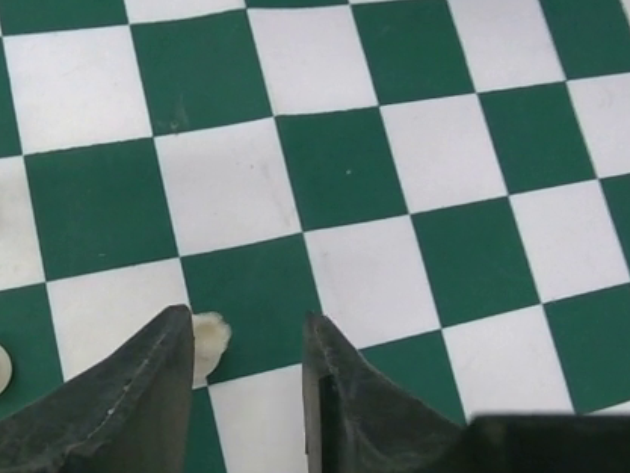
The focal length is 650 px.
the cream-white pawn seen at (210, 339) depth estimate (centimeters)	17.5
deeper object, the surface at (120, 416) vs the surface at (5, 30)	surface at (5, 30)
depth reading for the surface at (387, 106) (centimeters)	21.5
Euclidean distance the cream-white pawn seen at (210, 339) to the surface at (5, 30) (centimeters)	10.8
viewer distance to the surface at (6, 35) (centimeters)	18.4
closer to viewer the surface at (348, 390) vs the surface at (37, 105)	surface at (348, 390)
